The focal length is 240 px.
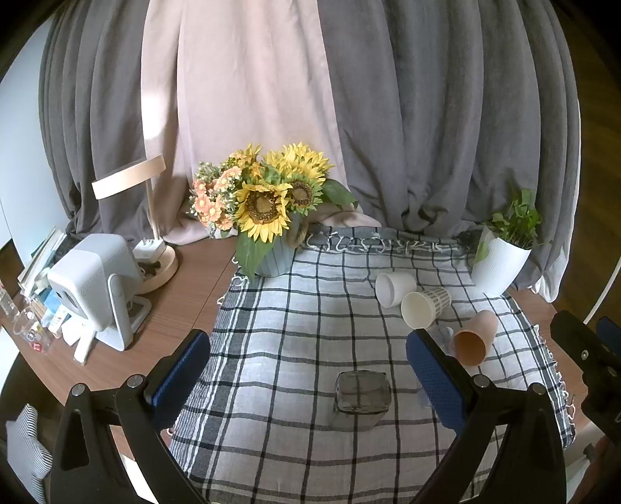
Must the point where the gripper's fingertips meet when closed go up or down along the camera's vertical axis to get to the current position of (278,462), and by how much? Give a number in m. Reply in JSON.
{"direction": "down", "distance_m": 0.224}

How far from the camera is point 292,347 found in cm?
38.5

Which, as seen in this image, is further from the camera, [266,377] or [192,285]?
[192,285]

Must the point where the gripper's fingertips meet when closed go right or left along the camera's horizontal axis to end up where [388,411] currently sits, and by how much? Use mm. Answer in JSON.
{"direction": "right", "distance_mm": 113}

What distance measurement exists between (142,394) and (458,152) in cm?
64.3

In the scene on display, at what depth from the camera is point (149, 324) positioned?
41.5 cm

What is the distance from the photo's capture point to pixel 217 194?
35.4cm

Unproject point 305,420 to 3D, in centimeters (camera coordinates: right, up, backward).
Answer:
(-0.5, -21.9, -28.0)

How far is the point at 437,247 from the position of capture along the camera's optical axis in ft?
1.903

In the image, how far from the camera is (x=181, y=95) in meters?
0.430

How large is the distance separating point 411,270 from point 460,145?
0.333m

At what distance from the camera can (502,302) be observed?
0.406m

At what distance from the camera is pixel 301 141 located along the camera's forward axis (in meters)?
0.515

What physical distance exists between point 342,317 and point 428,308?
0.524 feet

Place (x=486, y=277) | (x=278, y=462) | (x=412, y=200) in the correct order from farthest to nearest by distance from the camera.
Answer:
(x=412, y=200), (x=486, y=277), (x=278, y=462)

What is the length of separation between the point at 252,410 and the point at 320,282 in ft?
1.000

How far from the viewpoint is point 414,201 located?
562 mm

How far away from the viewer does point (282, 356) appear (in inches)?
14.61

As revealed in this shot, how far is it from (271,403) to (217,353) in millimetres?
132

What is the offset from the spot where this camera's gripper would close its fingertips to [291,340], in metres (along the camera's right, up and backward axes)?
(-0.029, -0.100, -0.267)

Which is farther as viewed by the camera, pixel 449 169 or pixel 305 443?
pixel 449 169

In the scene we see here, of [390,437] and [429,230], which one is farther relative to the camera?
[429,230]

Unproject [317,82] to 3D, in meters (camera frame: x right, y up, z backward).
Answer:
(0.019, 0.410, -0.429)

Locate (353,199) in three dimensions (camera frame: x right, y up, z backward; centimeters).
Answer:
(10.0, 14.2, -51.9)

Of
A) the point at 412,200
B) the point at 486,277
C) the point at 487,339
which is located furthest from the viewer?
the point at 412,200

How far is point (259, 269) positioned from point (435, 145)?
0.519 m

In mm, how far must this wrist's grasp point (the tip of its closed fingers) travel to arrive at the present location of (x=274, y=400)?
248
